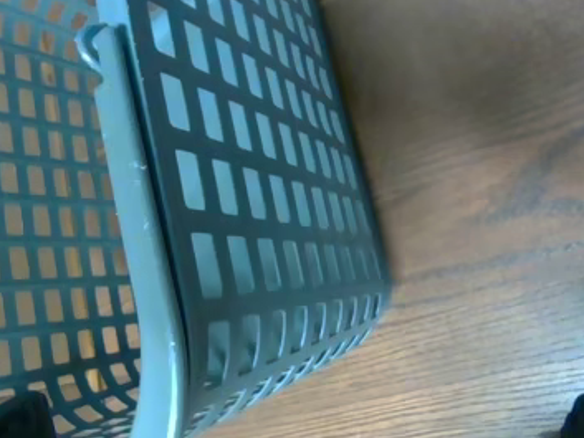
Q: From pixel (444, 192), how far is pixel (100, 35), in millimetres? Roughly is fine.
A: 277
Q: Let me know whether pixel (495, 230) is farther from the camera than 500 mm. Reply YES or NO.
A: NO
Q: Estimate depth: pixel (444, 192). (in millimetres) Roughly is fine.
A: 395
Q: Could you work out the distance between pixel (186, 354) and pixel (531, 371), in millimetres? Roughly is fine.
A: 280
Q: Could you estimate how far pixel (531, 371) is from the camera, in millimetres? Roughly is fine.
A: 354
